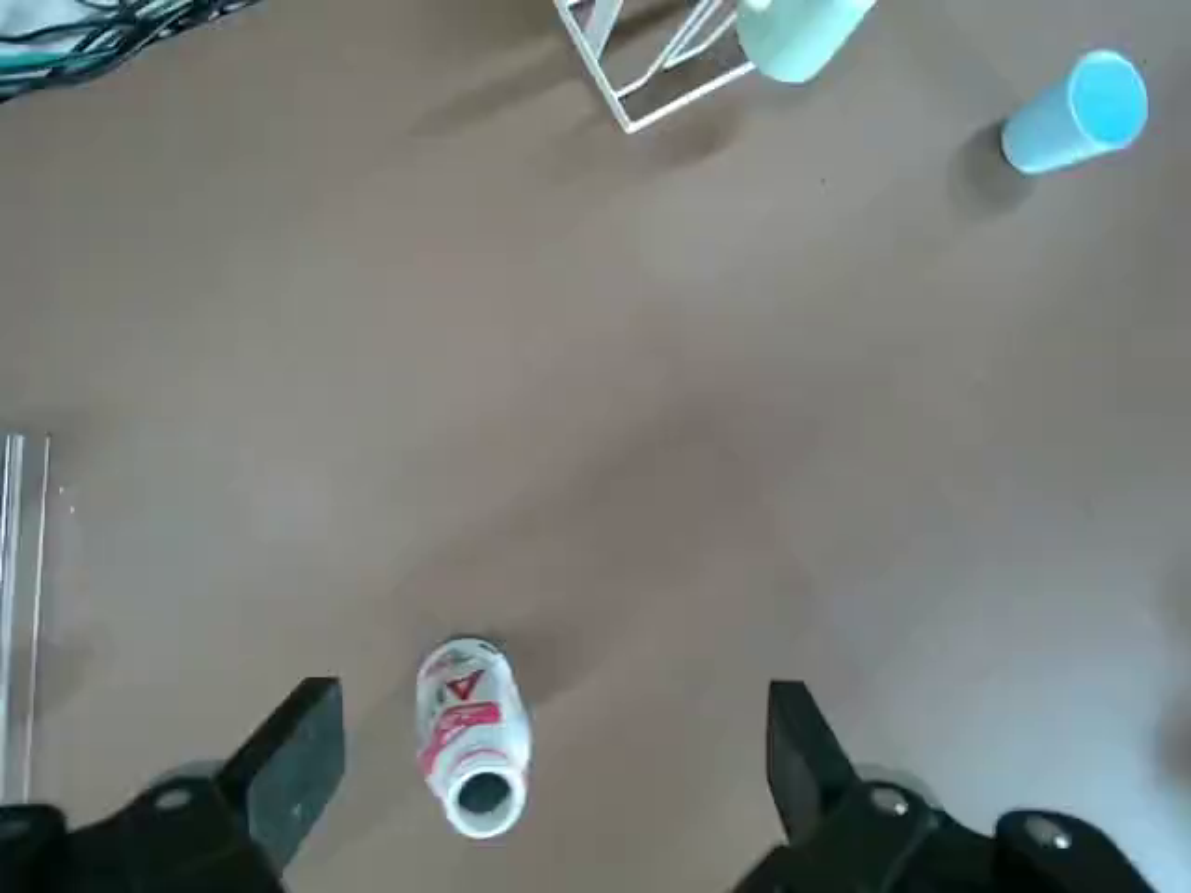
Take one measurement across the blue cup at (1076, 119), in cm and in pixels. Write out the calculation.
True size ≈ 7.2 cm
Edge pixels: (1050, 88), (1105, 153)
Apparent size = √((1105 - 1050)² + (153 - 88)²) = 85 px
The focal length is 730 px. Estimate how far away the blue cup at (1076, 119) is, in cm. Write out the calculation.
Depth = focal length × true size / apparent size = 730 × 7.2 / 85 = 61.8 cm
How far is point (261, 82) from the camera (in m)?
0.506
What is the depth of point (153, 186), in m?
0.491
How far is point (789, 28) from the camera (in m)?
0.468
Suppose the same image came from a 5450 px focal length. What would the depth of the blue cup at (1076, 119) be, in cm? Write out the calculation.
Depth = focal length × true size / apparent size = 5450 × 7.2 / 85 = 461.6 cm
